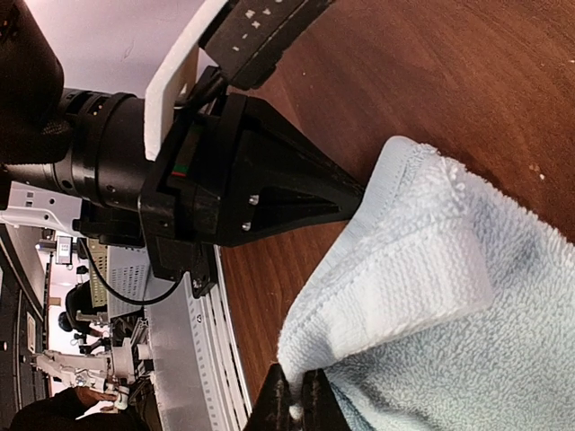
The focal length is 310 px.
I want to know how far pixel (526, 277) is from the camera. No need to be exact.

About 8 centimeters

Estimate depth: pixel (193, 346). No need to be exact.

About 38 centimeters

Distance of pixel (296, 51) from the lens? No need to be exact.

About 24 centimeters

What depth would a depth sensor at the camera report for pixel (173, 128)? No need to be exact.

About 12 centimeters

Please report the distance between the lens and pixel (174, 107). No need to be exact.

About 12 centimeters

